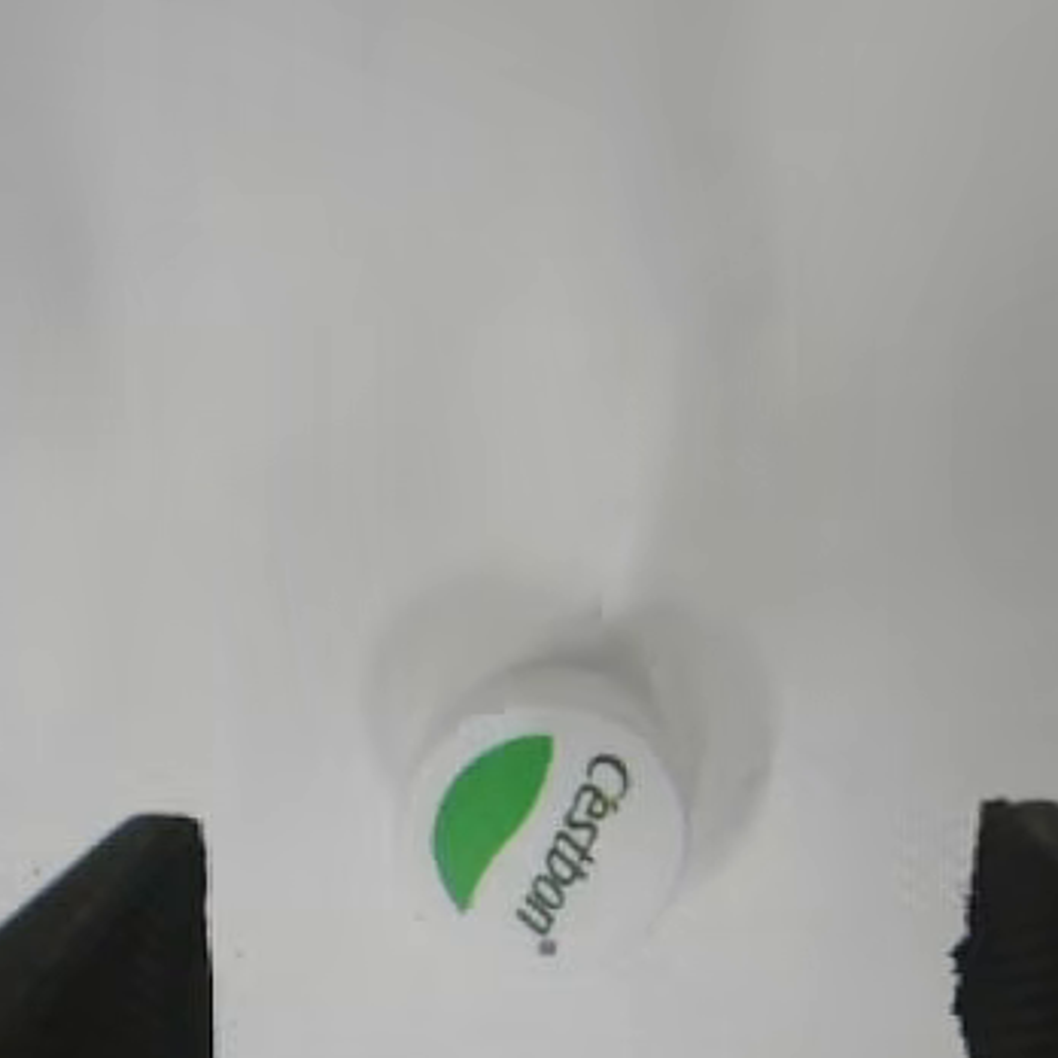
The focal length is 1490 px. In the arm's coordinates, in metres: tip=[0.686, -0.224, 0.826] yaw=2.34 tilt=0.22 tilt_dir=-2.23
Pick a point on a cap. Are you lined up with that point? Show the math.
Cap: pixel (545, 825)
Spot straight below the gripper: (598, 799)
Error right in the picture ≈ -0.006 m
Error up in the picture ≈ -0.003 m
Picture right, in the arm's axes = (cos(yaw), sin(yaw)) = (cos(2.34), sin(2.34)) = (-0.696, 0.718)
Picture up, in the arm's axes = (-sin(yaw), cos(yaw)) = (-0.718, -0.696)
Move = error right × picture right + error up × picture up = -0.006 × (-0.696, 0.718) + (-0.003) × (-0.718, -0.696) = (0.006, -0.002) m
New position = tip + move = (0.686, -0.224) + (0.006, -0.002) = (0.692, -0.226) m
Length of the move = √(0.006² + (-0.002)²) = 0.006 m
Lined up (within 0.02 m)? 0.006 < 0.02, so yes
